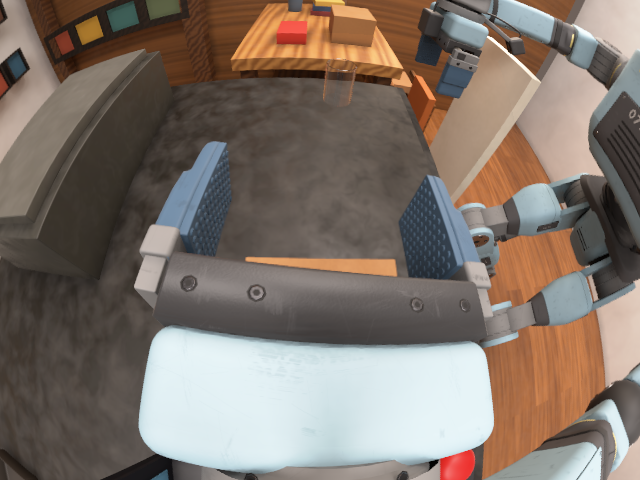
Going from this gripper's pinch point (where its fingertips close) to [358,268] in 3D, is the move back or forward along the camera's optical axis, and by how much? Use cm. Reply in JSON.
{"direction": "forward", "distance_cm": 14.2}

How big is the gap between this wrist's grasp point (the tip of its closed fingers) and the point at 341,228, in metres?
0.245

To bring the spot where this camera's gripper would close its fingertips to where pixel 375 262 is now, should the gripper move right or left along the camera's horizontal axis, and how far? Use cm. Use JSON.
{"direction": "right", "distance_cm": 5.7}

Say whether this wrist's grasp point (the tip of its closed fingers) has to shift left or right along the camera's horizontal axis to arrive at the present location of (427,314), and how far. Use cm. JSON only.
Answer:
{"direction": "right", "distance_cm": 2.8}

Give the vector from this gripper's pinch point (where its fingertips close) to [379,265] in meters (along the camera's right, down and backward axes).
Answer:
(0.061, 0.054, -0.145)

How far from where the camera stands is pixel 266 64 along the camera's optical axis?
0.750m

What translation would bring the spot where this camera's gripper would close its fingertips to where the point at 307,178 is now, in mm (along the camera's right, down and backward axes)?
(-22, -70, -280)

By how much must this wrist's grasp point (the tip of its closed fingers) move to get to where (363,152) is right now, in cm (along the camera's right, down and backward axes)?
(7.5, -12.8, -31.8)

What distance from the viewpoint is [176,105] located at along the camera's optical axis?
490 millimetres

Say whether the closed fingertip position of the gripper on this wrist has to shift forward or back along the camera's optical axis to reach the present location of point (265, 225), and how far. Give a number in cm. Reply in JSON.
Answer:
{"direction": "forward", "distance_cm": 23.6}

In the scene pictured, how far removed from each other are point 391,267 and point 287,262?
0.110 m

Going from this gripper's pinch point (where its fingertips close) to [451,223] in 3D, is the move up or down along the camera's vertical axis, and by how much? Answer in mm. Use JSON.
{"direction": "down", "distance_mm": 20}

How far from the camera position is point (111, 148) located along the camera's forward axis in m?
0.310

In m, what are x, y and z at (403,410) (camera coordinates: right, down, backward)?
(0.019, 0.040, -0.050)

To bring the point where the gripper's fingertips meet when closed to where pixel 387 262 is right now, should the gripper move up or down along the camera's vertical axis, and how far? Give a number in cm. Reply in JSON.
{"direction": "down", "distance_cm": 5.1}

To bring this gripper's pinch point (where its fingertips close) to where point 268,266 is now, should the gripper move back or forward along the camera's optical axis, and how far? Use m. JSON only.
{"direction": "back", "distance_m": 0.061}

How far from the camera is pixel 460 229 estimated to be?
10.0 centimetres

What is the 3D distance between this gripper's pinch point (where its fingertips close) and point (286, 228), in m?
0.241
